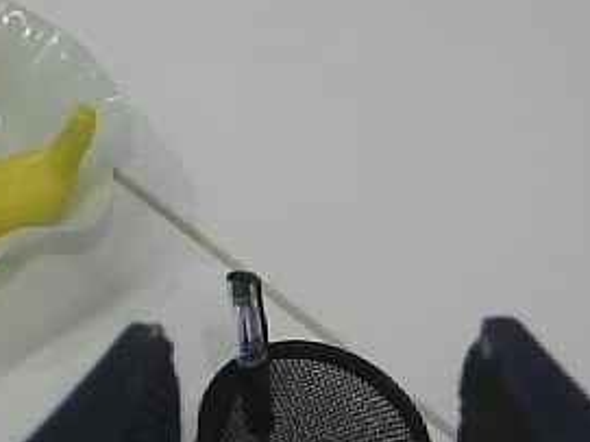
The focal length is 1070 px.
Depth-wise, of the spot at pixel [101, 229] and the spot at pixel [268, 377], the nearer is the spot at pixel [268, 377].
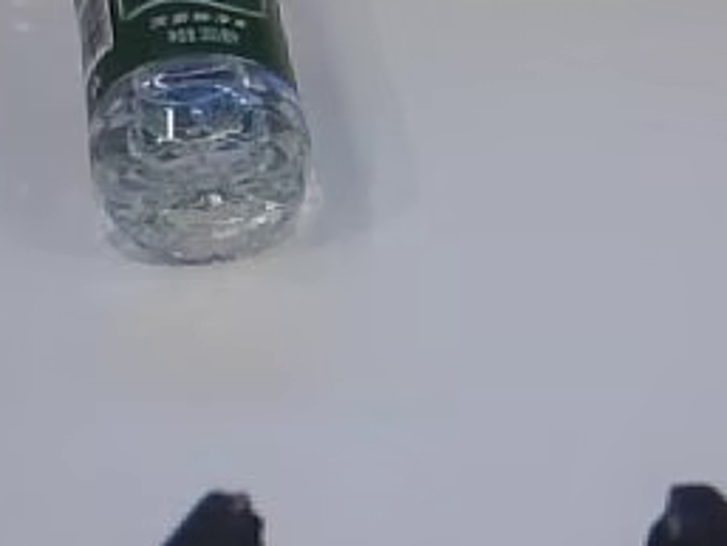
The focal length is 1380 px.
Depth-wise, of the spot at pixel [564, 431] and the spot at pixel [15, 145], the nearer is the spot at pixel [564, 431].
